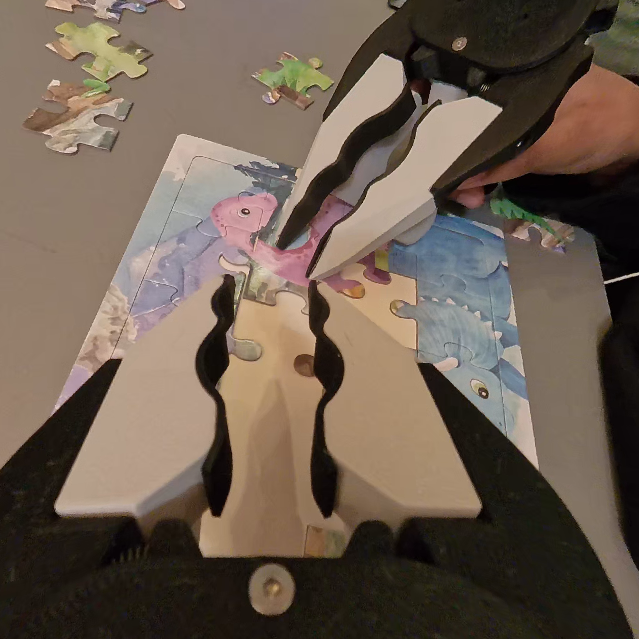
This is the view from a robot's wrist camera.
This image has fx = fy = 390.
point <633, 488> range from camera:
0.20 m.
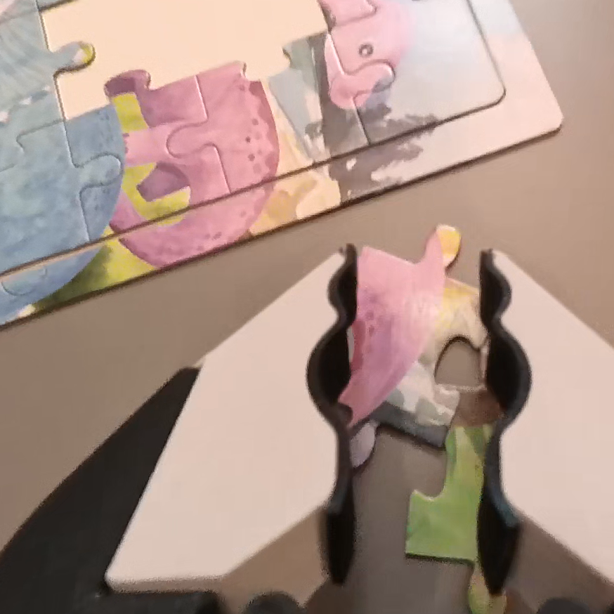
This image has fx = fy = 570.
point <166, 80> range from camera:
0.21 m.
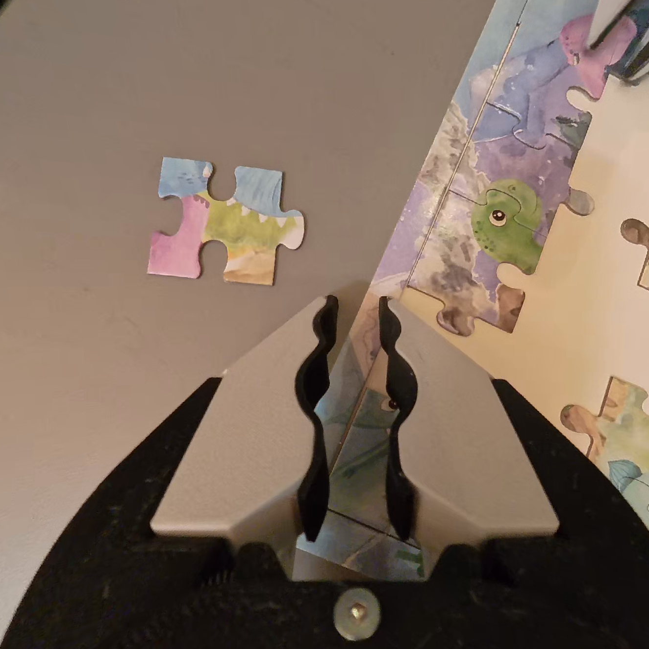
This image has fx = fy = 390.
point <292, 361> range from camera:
0.10 m.
